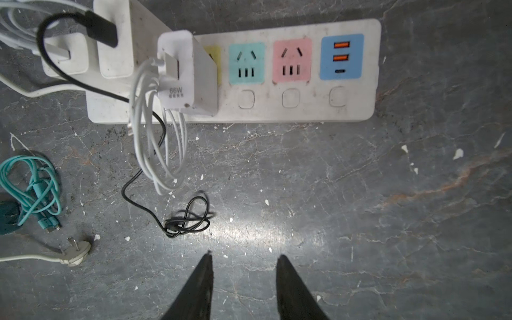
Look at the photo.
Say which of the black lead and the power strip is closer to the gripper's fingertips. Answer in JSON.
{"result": "power strip"}

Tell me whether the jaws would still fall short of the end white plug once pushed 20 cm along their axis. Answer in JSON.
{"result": false}

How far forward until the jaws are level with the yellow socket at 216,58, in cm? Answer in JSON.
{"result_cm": 13.3}

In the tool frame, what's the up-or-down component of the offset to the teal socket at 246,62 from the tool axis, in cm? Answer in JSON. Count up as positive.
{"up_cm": 8.9}

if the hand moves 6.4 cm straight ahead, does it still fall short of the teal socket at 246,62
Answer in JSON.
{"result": true}

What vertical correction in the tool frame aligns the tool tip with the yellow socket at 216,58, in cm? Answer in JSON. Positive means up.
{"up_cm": 9.3}

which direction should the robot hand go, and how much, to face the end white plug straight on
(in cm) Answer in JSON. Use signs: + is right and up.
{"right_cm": -13.1, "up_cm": 9.4}

